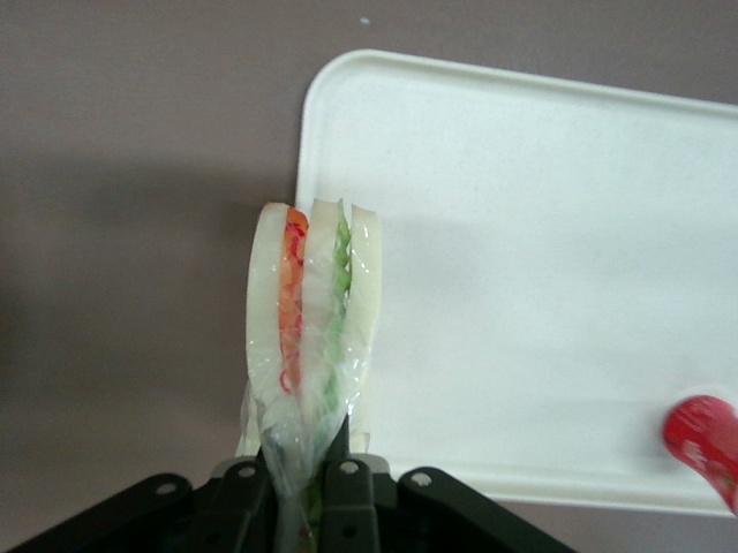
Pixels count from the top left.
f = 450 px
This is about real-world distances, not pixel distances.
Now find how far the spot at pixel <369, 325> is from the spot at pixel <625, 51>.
approx. 21.9 cm
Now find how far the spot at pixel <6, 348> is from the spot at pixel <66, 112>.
approx. 15.0 cm
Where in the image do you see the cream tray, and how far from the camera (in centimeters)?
<555, 229>, 26.8 cm
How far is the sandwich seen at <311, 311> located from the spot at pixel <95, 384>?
approx. 21.6 cm
